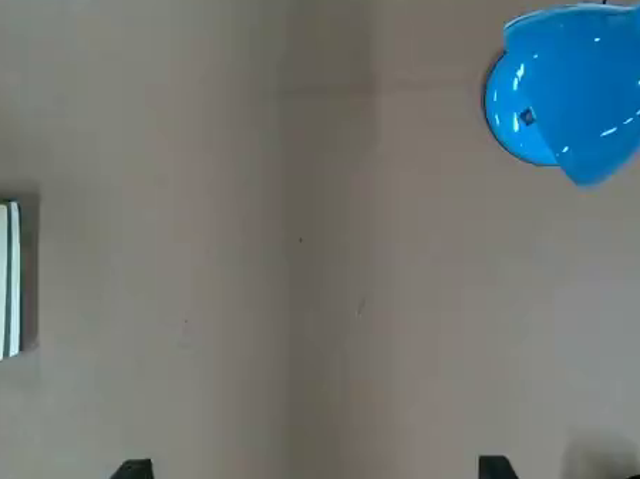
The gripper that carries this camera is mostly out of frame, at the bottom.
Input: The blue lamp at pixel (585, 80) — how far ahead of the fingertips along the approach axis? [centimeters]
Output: 14.6
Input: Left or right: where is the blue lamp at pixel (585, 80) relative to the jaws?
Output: right
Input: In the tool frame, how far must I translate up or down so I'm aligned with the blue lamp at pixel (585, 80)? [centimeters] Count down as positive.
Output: -13.6
